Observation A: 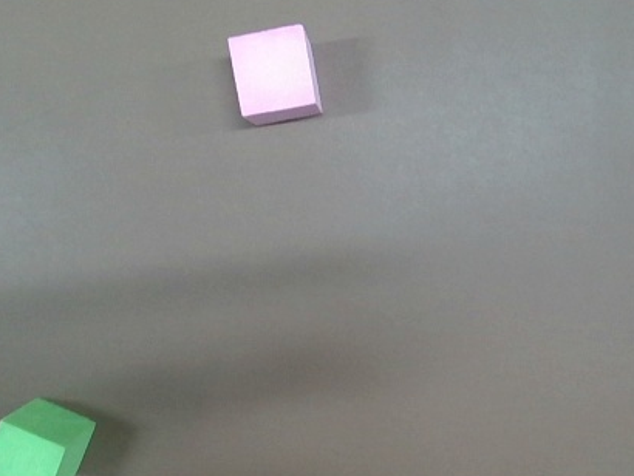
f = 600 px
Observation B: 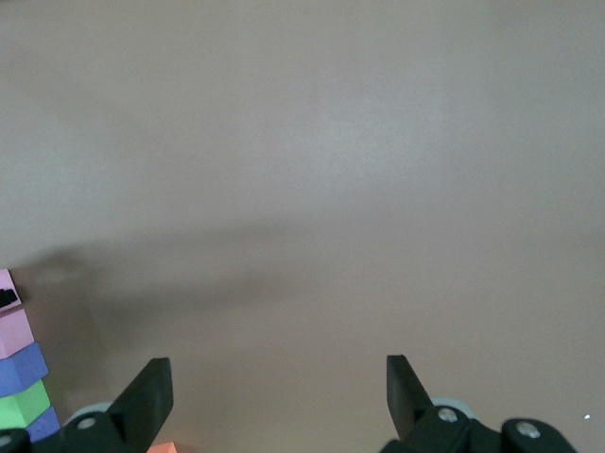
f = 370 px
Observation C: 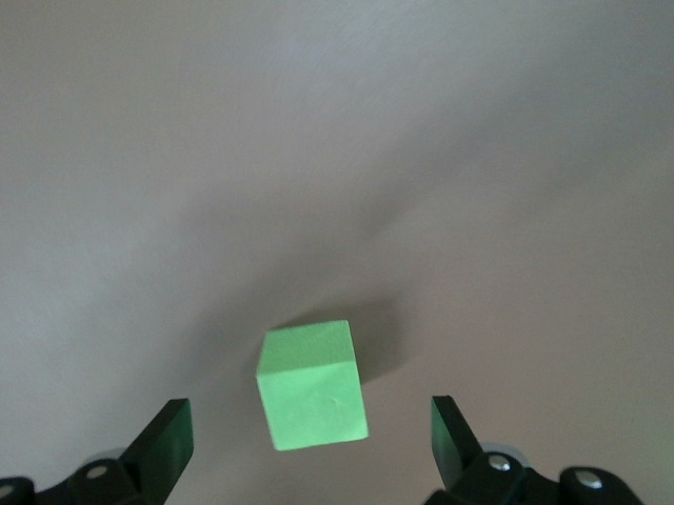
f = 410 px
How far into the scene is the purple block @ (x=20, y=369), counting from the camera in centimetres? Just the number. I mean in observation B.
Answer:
57.9
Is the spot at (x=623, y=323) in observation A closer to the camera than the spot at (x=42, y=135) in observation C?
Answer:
no
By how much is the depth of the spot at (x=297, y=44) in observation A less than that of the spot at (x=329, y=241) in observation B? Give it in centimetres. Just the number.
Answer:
13.5
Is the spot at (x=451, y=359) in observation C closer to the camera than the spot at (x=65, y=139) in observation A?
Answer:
yes
